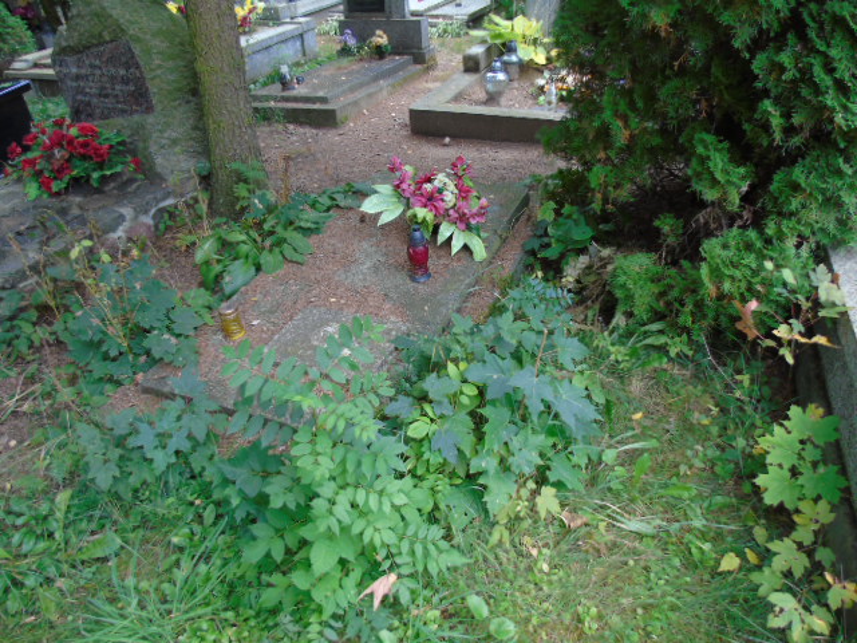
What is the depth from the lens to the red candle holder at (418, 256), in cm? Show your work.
Opposite edges: (416, 224), (420, 282)
Physical size across the line of sight ≈ 25.3 cm
Size in pixels = sqrt((420 - 416)^2 + (282 - 224)^2) = 58 px
Focal length ≈ 620 px
Distance = focal length * physical size / size in pixels = 620 * 25.3 / 58 = 270.4 cm
